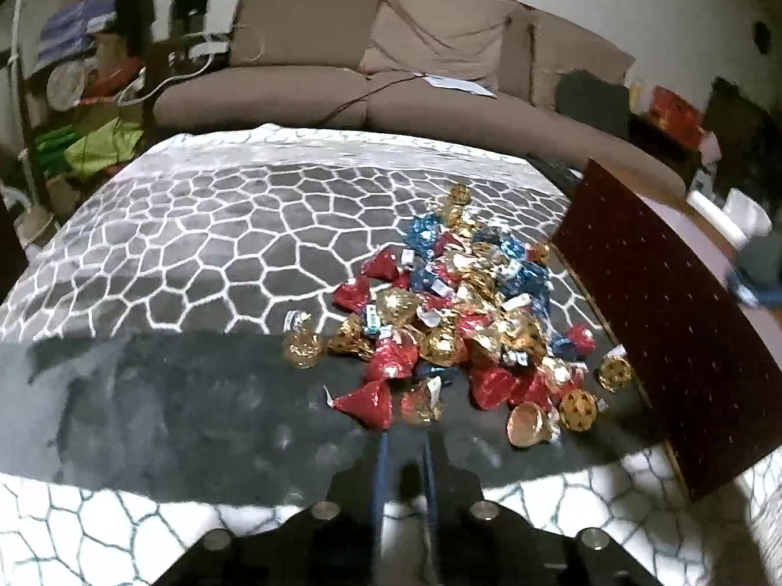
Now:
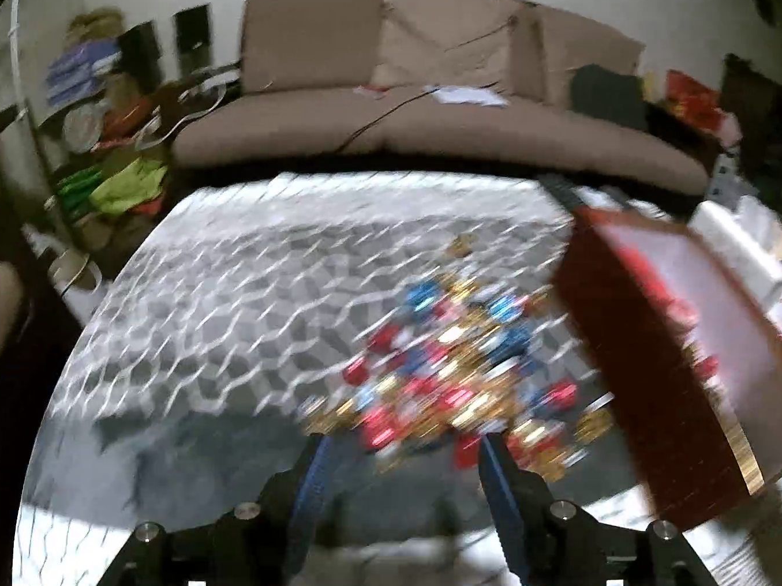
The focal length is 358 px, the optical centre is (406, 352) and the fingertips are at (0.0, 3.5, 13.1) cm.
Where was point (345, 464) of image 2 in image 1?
[335, 394]
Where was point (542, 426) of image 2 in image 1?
[564, 367]
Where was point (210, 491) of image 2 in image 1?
[151, 427]
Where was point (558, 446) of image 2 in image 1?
[584, 389]
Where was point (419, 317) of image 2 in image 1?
[422, 246]
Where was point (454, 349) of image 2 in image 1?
[465, 276]
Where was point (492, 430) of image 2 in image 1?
[515, 362]
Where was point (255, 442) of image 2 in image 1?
[216, 370]
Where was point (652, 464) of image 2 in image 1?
[679, 417]
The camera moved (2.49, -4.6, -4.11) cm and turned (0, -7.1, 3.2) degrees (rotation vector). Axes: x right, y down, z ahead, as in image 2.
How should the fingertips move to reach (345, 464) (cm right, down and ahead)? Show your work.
Same point in image 1: (335, 394)
Lens distortion: small
Without the rotation = (335, 394) rotated by (0, 7.1, -3.2) degrees = (383, 396)
Parallax in y = 396 - 464 = -68 px
Pixels from centre = 396 - 352 = 44 px
Depth = (focal length * move down - pixels from centre * move ahead) / parallax = (358 * (-4.6) - 44 * (-4.11)) / (-68) = (-1646.8 - (-180.84)) / (-68) = -1465.96 / (-68) = 21.6 cm
Right of the camera: about -3.8 cm
Down from the camera: about 7.0 cm
From the fingertips = (right, down, depth) - fingertips = (-3.8, 7.0, 21.6) - (0.0, 3.5, 13.1) = (-3.8, 3.5, 8.5) cm
Would closing now pinch that exact spot? no
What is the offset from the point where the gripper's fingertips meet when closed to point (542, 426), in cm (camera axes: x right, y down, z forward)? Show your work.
Same point in image 1: (564, 367)
Lens distortion: small
Without the rotation = (564, 367) rotated by (0, 7.1, -3.2) degrees = (621, 357)
Parallax in x = 621 - 542 = 79 px
Pixels from centre = 621 - 406 = 215 px
Depth = (focal length * move right - pixels from centre * move ahead) / parallax = (358 * 2.49 - 215 * (-4.11)) / 79 = (891.42 - (-883.65)) / 79 = 1775.07 / 79 = 22.5 cm
Right of the camera: about 9.2 cm
Down from the camera: about 5.0 cm
From the fingertips = (right, down, depth) - fingertips = (9.2, 5.0, 22.5) - (0.0, 3.5, 13.1) = (9.2, 1.5, 9.4) cm
Would closing now pinch that exact spot? no
